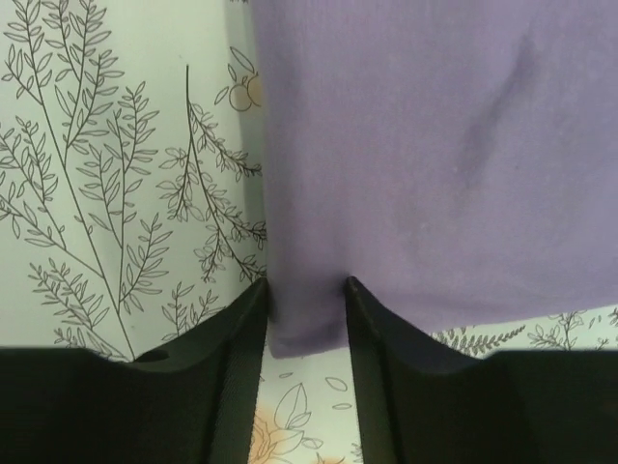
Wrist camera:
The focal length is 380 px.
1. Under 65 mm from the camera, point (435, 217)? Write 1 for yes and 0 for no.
0
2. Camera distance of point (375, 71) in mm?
Roughly 127 mm.
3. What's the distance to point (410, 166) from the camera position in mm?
139 mm or so.
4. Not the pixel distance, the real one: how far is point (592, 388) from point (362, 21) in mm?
Roughly 122 mm.
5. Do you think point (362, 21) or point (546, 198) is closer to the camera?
Should be point (362, 21).
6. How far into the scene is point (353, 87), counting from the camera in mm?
128 mm, roughly.
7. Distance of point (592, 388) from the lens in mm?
Looks like 32 mm.
